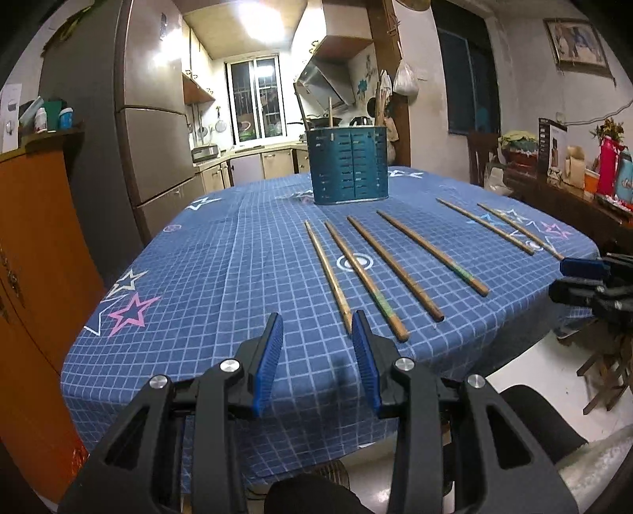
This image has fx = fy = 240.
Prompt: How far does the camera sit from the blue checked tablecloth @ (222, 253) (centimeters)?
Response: 29.8 cm

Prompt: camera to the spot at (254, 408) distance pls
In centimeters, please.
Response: 6.3 cm

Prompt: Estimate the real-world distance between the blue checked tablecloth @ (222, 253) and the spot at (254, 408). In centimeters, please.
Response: 26.3 cm

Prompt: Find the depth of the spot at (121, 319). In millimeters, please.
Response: 188 mm

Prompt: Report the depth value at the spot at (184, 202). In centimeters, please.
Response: 94.1 cm

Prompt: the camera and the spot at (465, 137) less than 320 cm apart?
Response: Yes

